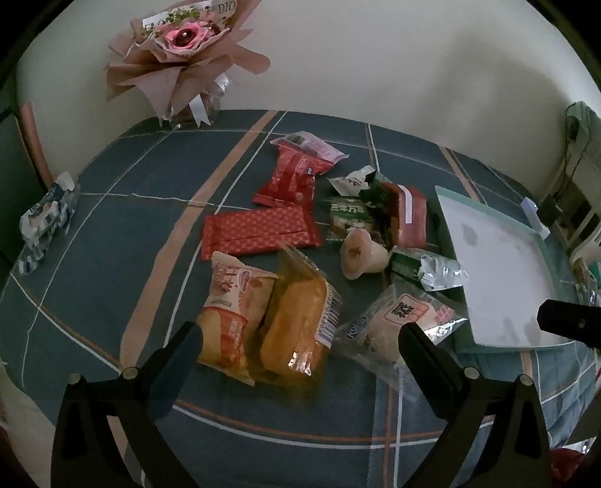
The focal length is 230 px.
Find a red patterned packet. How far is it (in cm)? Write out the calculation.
Location: (249, 231)
Opposite edges: (202, 238), (315, 223)
Size in the image = sqrt((315 - 202)^2 + (238 - 223)^2) = 114 px
Actual size ≈ 11.9 cm
Distance = focal length * actual size / size in the image = 230 * 11.9 / 114 = 24.0 cm
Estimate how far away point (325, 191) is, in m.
0.288
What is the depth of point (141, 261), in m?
0.205
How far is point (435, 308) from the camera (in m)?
0.146
